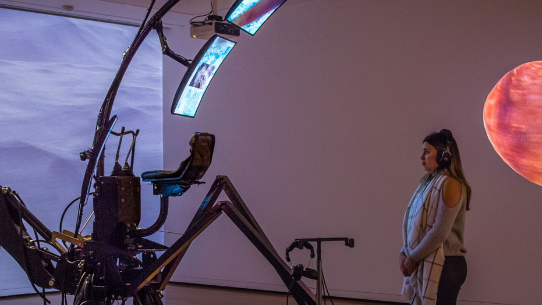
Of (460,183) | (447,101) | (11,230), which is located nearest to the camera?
(460,183)

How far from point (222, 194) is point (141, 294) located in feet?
14.0

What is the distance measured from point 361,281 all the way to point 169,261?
394cm

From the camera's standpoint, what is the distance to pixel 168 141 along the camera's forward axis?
1003cm

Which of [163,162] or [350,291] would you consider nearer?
[350,291]

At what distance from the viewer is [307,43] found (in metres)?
8.52

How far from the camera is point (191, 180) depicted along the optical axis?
4.34m

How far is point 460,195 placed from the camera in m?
3.83

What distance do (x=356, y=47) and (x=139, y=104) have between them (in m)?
3.24

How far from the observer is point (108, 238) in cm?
443

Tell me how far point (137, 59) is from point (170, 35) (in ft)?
1.79

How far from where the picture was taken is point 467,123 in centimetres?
731

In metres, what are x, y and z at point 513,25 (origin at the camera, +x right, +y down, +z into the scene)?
(2.24, -1.17, 7.10)

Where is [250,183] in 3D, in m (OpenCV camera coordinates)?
(-0.25, 0.37, 9.00)

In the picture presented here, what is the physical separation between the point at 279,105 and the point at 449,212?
5.12m

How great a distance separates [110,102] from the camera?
4817 mm

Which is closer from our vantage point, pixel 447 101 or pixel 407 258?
pixel 407 258

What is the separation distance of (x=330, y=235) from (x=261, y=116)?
1.73 m

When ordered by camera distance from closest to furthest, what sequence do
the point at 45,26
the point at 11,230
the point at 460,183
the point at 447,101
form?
1. the point at 460,183
2. the point at 11,230
3. the point at 447,101
4. the point at 45,26

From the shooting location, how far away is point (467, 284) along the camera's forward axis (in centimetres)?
724

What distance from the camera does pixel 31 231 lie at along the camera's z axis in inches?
377

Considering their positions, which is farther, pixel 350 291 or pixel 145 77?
pixel 145 77

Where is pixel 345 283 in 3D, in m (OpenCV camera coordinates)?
(0.80, 1.41, 8.10)
